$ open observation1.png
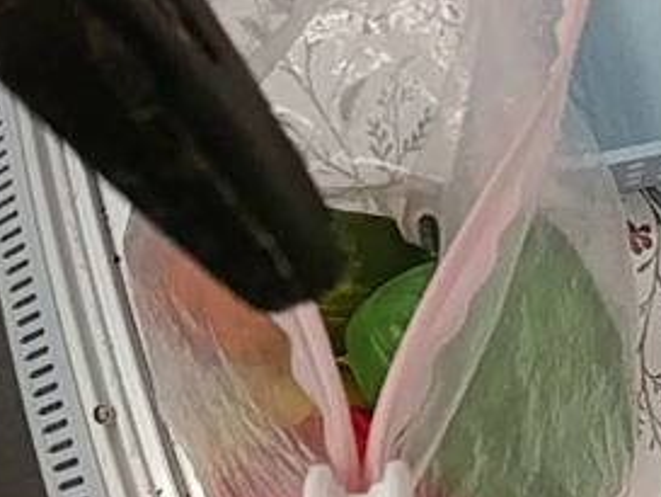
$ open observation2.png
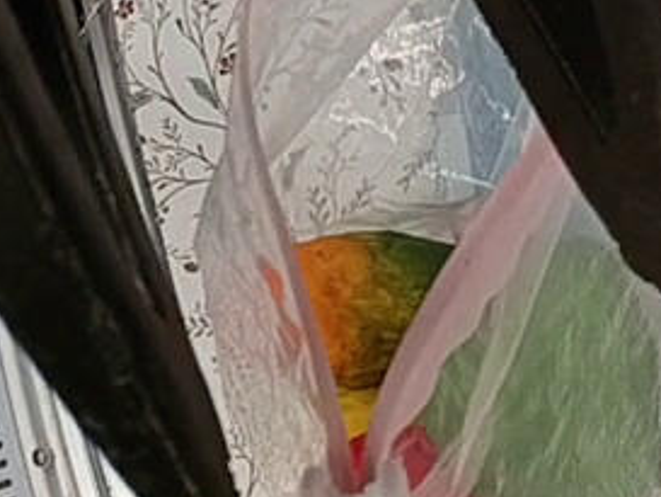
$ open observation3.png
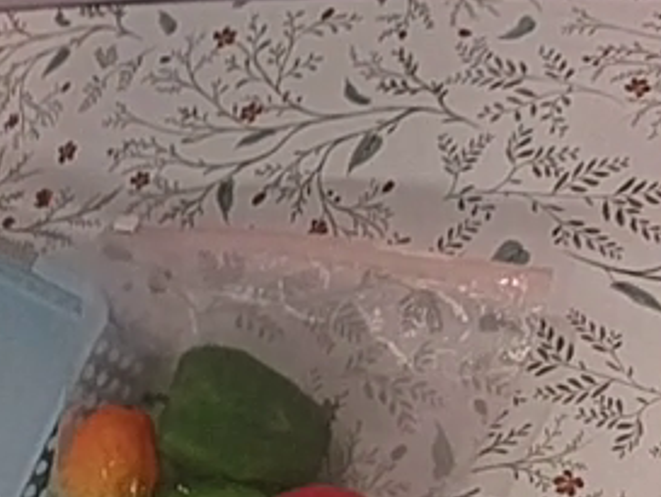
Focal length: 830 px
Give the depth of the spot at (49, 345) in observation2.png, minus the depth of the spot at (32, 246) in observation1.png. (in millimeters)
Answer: -420
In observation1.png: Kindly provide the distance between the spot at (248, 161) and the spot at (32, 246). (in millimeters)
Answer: 461
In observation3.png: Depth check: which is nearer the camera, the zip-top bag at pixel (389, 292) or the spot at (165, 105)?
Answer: zip-top bag at pixel (389, 292)
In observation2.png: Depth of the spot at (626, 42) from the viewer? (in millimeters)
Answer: 63
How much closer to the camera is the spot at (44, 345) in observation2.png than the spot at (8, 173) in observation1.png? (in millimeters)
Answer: 439
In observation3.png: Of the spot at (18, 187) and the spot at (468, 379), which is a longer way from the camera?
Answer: spot at (18, 187)
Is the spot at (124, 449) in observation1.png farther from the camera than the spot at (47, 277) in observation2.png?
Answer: Yes.
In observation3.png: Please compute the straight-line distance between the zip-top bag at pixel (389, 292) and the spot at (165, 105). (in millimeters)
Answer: 223
